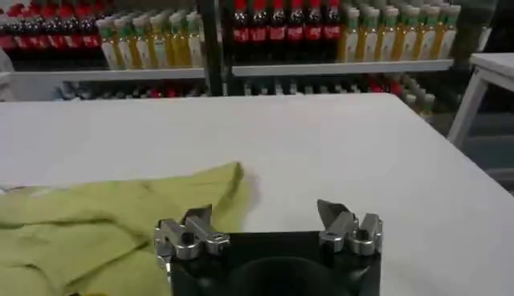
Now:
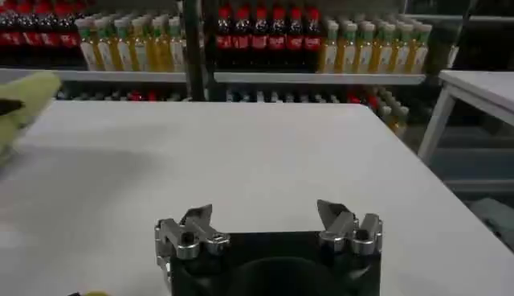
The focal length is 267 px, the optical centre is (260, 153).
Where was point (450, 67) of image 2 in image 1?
[482, 50]
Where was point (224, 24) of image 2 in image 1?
[241, 17]
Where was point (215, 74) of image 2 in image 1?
[233, 68]
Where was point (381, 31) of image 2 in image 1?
[405, 16]
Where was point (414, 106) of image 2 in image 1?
[441, 93]
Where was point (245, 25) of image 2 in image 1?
[262, 16]
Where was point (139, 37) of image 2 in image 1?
[157, 34]
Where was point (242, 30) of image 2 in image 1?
[259, 22]
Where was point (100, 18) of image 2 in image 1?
[120, 18]
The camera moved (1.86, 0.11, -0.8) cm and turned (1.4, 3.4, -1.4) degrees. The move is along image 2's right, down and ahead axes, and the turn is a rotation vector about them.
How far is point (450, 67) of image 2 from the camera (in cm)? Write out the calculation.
Same point in image 1: (482, 50)
Lens distortion: small
Corrected for the turn = (482, 50) rotated by (-1.4, -3.4, 1.4) degrees = (457, 67)
Shift in x = 457 - 450 = 7 px, too small to triangulate
Depth by eye ≈ 99.1 cm
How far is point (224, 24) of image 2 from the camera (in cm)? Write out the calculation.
Same point in image 1: (241, 17)
Lens distortion: small
Corrected for the turn = (241, 17) rotated by (-1.4, -3.4, 1.4) degrees = (229, 24)
Shift in x = 229 - 224 = 5 px, too small to triangulate
Depth by eye ≈ 102.4 cm
